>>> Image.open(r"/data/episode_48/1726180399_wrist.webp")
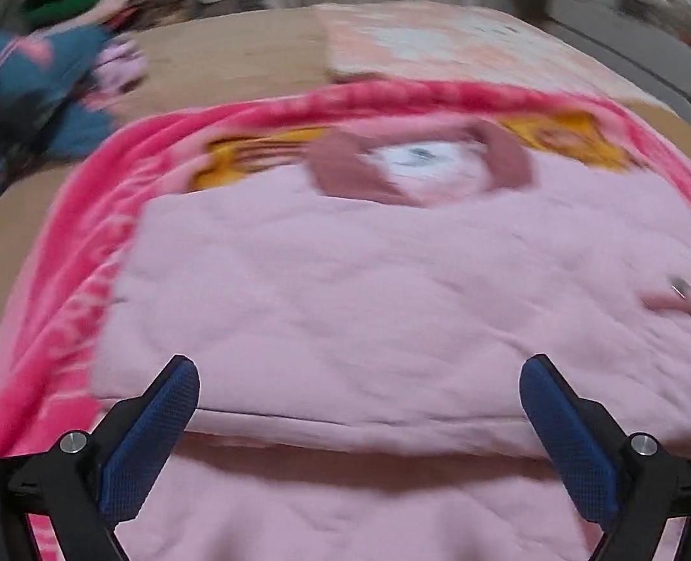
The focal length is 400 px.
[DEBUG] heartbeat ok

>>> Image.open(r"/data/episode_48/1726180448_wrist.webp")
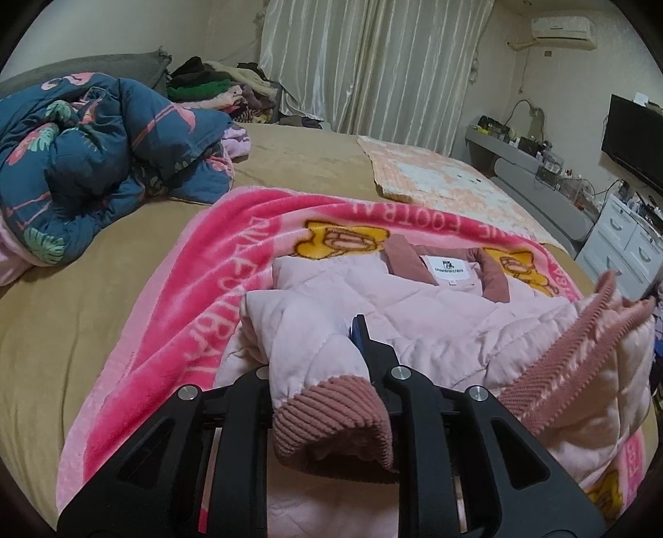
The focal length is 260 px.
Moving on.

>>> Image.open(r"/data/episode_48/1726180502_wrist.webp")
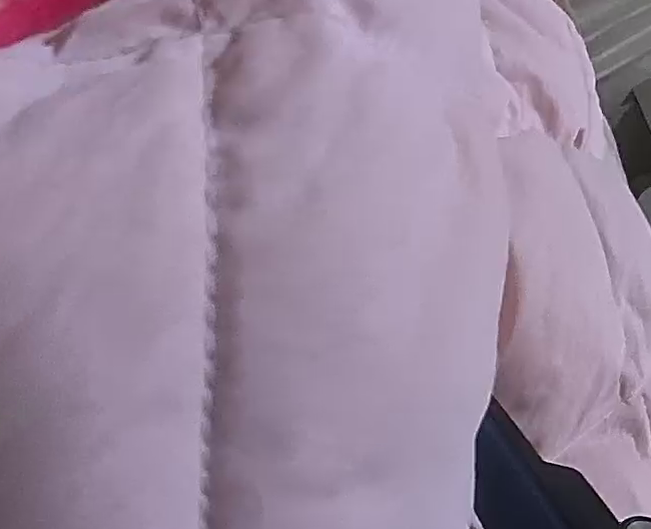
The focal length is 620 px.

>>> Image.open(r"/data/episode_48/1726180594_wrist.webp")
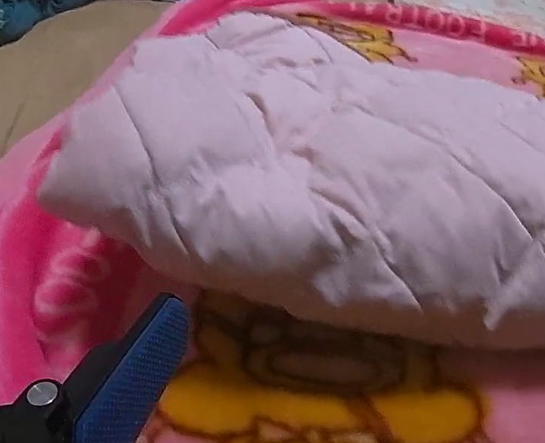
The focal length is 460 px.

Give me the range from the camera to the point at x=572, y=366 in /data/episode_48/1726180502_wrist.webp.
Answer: 13.2 cm
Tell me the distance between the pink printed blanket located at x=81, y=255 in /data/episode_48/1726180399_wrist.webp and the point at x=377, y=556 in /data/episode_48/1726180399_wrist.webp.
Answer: 36.8 cm
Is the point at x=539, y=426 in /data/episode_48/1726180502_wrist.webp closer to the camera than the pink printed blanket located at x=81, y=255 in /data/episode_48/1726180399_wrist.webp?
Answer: yes
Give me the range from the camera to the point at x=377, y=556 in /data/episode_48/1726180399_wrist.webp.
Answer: 15.9 cm
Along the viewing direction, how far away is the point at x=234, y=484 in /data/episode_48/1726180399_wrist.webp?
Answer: 18.9 cm
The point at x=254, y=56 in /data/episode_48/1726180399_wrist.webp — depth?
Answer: 79.4 cm
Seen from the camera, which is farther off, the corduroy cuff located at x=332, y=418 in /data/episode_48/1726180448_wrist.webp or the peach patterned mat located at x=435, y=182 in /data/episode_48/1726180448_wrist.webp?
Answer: the peach patterned mat
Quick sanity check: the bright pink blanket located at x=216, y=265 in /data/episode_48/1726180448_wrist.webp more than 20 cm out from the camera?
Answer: yes
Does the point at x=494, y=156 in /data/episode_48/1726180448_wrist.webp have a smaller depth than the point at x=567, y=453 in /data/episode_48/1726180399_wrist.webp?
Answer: no
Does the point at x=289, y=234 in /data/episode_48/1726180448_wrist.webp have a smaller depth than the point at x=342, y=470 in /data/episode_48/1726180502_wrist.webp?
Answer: no
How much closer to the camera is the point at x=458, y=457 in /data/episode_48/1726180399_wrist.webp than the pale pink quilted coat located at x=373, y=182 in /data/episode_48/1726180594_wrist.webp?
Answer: 3.5 cm
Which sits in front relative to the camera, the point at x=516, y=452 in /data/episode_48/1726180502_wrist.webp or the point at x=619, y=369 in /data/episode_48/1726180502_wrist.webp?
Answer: the point at x=516, y=452 in /data/episode_48/1726180502_wrist.webp
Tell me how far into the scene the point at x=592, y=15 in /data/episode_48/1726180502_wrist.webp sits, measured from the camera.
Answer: 233.7 cm
